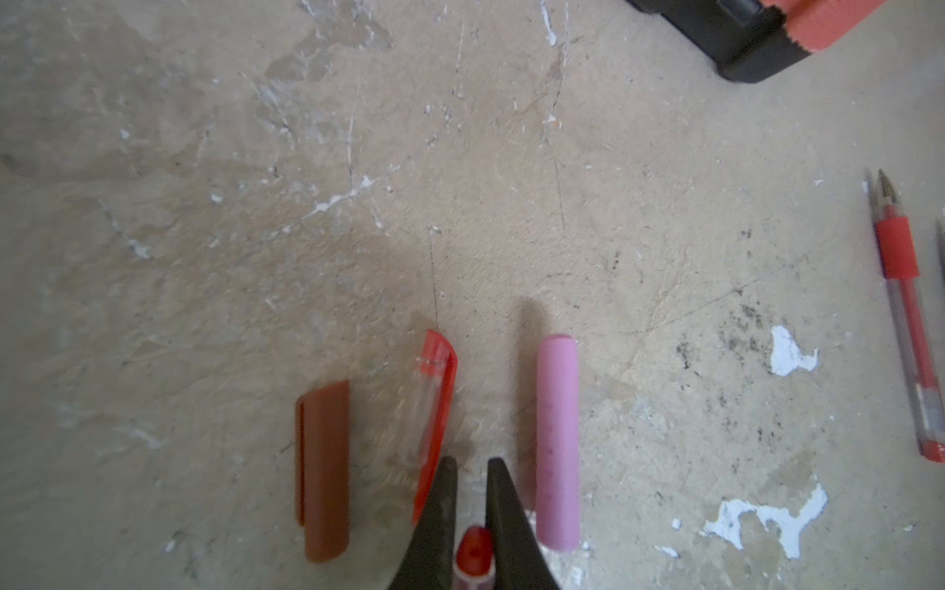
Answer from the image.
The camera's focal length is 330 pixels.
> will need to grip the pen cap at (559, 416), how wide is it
0.012 metres
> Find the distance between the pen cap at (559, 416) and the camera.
0.099 metres
